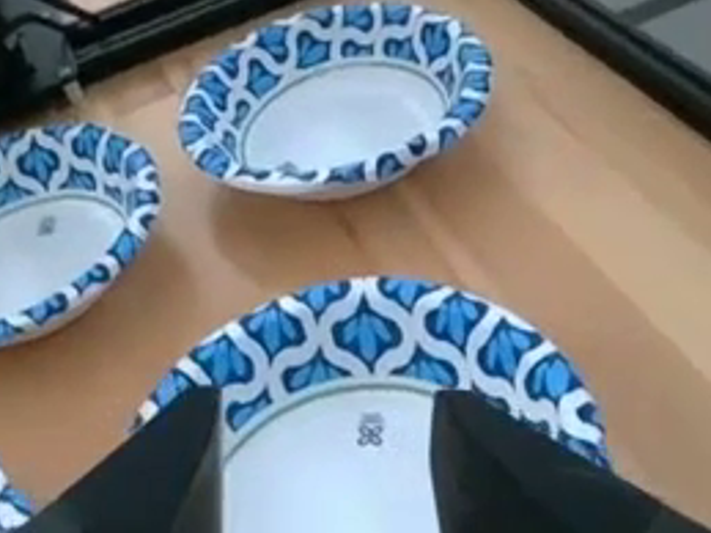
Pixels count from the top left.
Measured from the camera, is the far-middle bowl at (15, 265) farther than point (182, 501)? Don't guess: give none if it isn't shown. yes
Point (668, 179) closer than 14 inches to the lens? no
